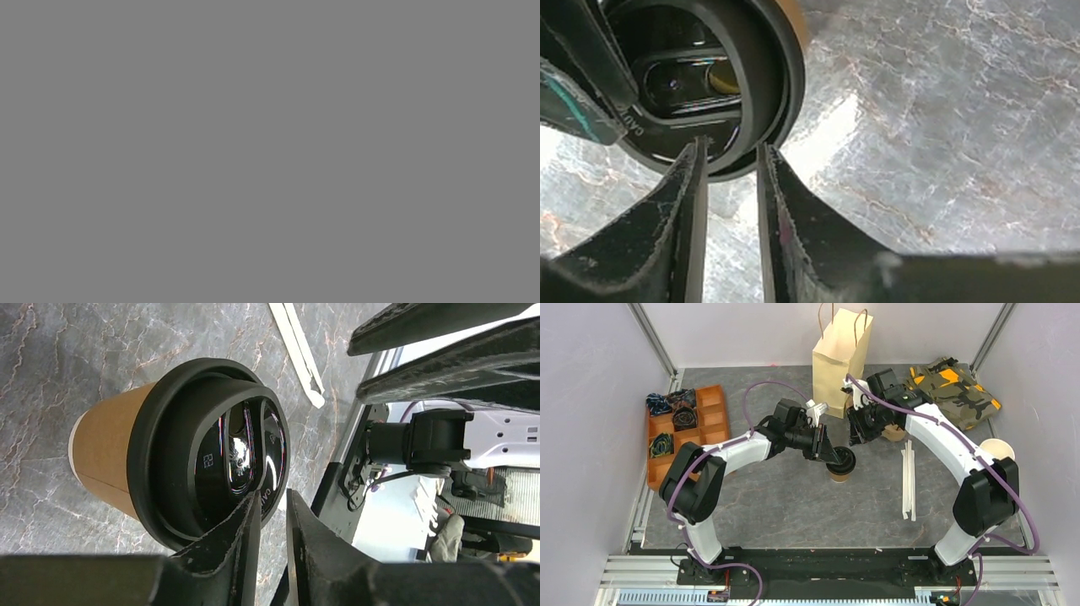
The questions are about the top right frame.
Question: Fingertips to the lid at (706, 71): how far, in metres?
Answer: Estimated at 0.057 meters.

